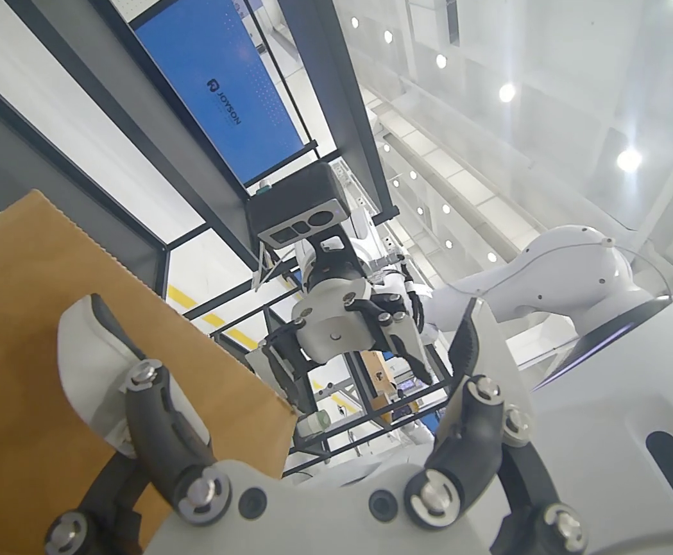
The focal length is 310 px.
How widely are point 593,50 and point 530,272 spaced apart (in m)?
3.78

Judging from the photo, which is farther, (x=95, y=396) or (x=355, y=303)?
(x=355, y=303)

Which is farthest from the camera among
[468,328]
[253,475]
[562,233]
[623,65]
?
[623,65]

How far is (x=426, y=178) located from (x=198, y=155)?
4862 millimetres

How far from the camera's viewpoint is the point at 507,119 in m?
4.10

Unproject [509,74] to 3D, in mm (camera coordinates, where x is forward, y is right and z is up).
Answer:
(3753, 2101, 2455)

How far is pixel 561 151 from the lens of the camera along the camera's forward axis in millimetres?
3645

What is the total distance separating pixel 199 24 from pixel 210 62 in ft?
0.72

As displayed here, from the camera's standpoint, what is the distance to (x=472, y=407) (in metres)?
0.08

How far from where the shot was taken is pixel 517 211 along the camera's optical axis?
4370 mm

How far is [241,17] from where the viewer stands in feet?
6.33

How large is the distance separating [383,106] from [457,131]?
144.0cm

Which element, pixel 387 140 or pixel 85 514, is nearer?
pixel 85 514

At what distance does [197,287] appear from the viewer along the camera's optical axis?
6.300 feet

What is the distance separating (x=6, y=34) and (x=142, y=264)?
164.6cm

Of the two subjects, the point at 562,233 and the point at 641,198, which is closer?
the point at 562,233

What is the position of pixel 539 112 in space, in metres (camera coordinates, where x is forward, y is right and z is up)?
(3.634, 2.380, 1.928)

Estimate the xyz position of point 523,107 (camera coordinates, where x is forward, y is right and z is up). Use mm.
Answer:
(3787, 2281, 2068)

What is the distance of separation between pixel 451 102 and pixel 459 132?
1.633ft

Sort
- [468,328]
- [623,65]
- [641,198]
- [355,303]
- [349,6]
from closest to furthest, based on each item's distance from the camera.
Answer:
[468,328] < [355,303] < [623,65] < [641,198] < [349,6]

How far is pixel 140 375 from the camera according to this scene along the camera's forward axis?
71mm

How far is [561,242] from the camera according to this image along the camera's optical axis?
40.7 centimetres

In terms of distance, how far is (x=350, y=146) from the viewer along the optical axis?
2.296 ft
